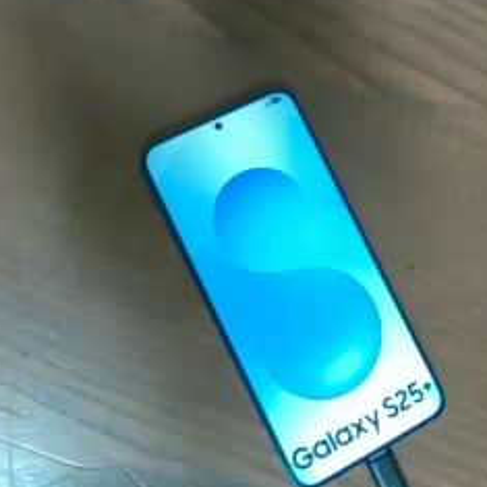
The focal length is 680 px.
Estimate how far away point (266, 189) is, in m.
0.290
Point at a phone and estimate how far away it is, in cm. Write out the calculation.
Pixel: (336, 374)
Edges: (211, 115), (375, 450)
Span in the image = √((375 - 211)² + (450 - 115)²) = 373 px
True span ≈ 15.6 cm
Distance from the camera = focal length × true span / span in the image = 680 × 15.6 / 373 = 28.4 cm
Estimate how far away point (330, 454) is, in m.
0.275
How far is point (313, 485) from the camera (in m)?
0.274
